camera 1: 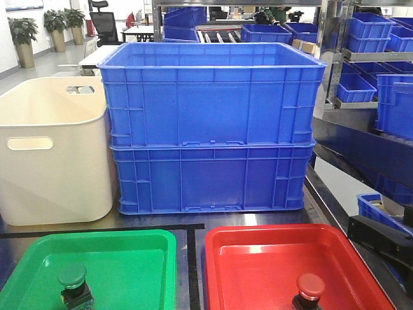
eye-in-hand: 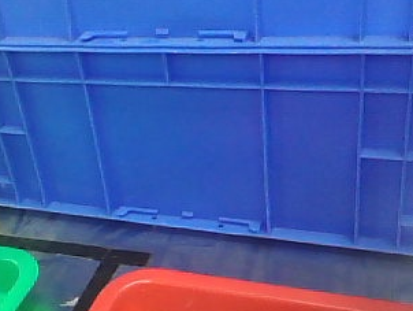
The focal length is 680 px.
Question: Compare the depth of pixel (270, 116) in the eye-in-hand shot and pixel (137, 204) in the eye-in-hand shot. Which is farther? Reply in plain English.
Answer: Of the pair pixel (270, 116) in the eye-in-hand shot and pixel (137, 204) in the eye-in-hand shot, the one farther out is pixel (137, 204) in the eye-in-hand shot.

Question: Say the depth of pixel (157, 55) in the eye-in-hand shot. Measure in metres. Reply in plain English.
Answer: In camera coordinates, pixel (157, 55) in the eye-in-hand shot has a depth of 0.488 m.

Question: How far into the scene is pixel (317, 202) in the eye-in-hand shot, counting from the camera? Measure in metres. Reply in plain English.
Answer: The picture puts pixel (317, 202) in the eye-in-hand shot at a depth of 0.518 m.

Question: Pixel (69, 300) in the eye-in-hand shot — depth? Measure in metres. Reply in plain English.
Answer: Looking through the camera, pixel (69, 300) in the eye-in-hand shot is about 0.504 m away.

